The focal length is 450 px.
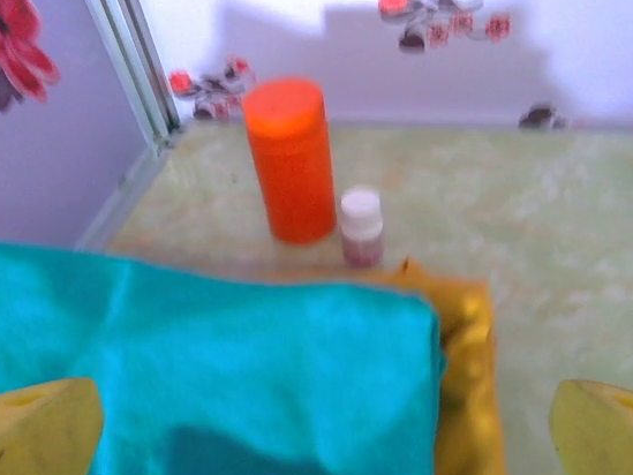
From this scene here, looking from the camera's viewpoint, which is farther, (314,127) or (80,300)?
(314,127)

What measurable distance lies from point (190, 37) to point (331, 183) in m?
0.26

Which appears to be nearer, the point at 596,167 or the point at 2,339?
the point at 2,339

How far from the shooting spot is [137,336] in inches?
6.59

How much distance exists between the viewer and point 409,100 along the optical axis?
1.487 feet

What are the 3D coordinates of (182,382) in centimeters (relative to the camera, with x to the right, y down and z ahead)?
(-4.7, 5.1, 16.0)

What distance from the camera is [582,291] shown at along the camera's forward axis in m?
0.29

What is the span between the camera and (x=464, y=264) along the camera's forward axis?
0.31 meters

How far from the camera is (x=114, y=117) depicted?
0.47 m

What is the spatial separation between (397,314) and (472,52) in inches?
13.41

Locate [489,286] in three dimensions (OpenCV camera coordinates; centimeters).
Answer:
(11.4, 3.2, 29.6)

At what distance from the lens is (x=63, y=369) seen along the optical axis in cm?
17.0

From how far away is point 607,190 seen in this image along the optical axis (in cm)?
34.6

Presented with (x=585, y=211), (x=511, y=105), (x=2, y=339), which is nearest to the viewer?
(x=2, y=339)

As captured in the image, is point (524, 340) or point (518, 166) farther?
point (518, 166)

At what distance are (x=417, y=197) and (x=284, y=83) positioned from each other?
0.469 ft

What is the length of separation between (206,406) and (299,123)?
167 mm

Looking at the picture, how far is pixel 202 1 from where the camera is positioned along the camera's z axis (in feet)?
1.40

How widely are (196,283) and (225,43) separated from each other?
34.2 cm

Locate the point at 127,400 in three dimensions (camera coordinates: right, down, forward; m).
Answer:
(-0.067, 0.058, 0.160)

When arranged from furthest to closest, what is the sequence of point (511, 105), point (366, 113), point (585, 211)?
point (366, 113), point (511, 105), point (585, 211)

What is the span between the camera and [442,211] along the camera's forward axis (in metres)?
0.35

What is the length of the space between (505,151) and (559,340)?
189 millimetres
